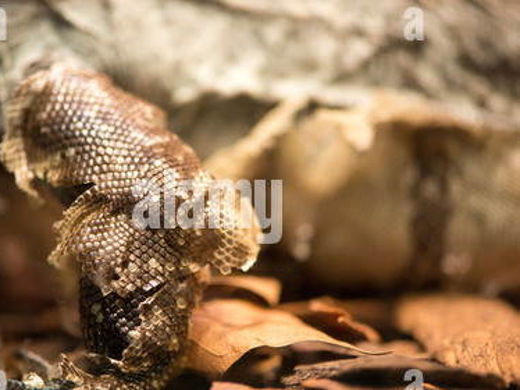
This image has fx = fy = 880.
In camera coordinates, the dried plant debris seen at (246, 334) has a depth of 23.7 cm.
